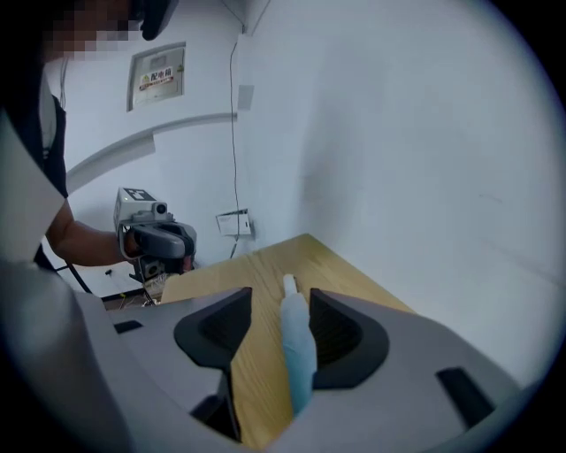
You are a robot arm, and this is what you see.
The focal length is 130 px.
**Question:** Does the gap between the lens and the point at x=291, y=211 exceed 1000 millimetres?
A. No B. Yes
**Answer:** A. No

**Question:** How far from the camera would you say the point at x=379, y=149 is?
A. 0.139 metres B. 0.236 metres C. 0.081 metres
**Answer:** B. 0.236 metres

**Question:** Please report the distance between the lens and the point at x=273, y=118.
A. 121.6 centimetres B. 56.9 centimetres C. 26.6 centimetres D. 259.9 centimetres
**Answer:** B. 56.9 centimetres

